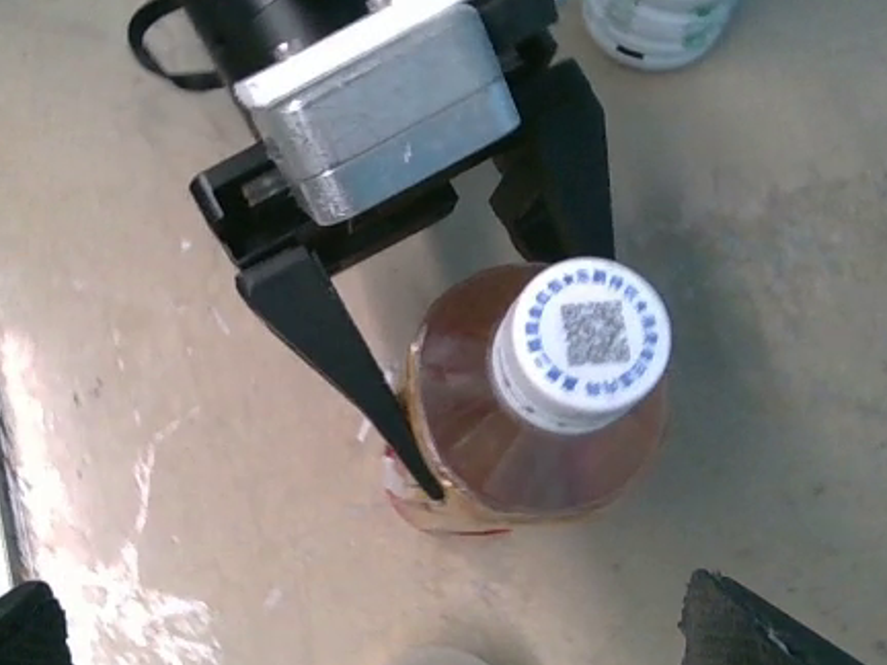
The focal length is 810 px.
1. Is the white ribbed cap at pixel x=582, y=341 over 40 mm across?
nope
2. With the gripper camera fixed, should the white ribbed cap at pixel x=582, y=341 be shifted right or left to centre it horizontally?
left
